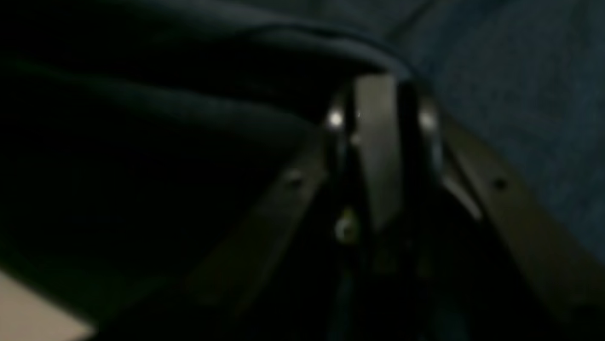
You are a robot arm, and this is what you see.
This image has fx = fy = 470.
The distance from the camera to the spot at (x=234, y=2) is 213mm.
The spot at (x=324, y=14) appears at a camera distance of 201mm.
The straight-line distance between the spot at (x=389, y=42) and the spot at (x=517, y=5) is 57mm.
